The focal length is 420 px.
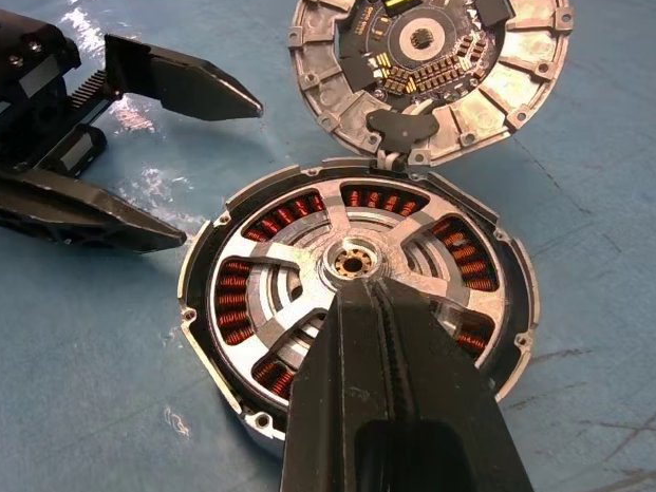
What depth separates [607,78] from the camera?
228 millimetres

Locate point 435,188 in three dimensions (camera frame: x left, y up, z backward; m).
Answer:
(-0.036, 0.019, -0.140)

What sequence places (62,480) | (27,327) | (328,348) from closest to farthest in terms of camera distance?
(328,348) → (62,480) → (27,327)

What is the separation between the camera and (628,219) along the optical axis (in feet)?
0.540

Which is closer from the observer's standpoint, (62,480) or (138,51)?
(62,480)

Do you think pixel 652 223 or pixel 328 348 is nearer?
pixel 328 348

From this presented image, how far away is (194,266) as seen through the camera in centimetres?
12.6

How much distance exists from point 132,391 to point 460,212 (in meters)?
0.117

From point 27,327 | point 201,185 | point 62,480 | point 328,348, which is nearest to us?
point 328,348

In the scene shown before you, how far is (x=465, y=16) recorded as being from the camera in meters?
0.144

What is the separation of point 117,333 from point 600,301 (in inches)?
6.52

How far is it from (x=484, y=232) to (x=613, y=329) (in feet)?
0.182

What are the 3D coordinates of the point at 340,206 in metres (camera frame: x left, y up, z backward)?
(-0.004, 0.012, -0.131)

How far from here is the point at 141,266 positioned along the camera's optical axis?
15.8cm

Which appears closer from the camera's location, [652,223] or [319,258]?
[319,258]

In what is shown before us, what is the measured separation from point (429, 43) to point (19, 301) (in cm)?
17.5

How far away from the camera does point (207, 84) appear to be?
7.30 inches

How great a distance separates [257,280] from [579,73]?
0.729 ft

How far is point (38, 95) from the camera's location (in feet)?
0.537

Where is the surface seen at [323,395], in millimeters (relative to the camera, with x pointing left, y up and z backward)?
(1, -23, -63)

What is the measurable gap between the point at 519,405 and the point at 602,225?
0.085 meters

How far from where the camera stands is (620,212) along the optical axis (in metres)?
0.167

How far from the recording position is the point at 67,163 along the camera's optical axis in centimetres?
17.7
